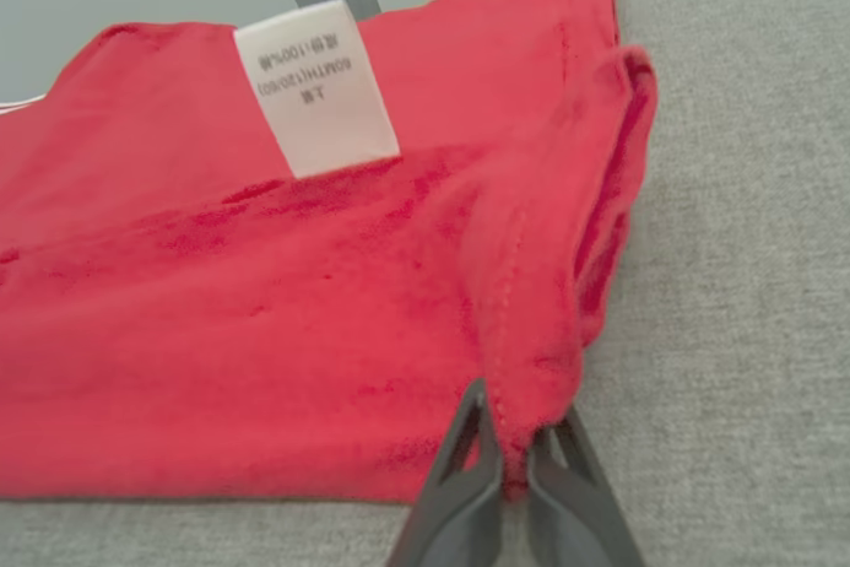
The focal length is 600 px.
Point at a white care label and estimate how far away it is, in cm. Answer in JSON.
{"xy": [304, 55], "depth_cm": 12.7}
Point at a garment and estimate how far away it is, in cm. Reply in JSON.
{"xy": [119, 317], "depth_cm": 14.1}
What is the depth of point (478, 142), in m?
0.15
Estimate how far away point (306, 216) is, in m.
0.15
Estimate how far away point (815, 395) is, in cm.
10.4
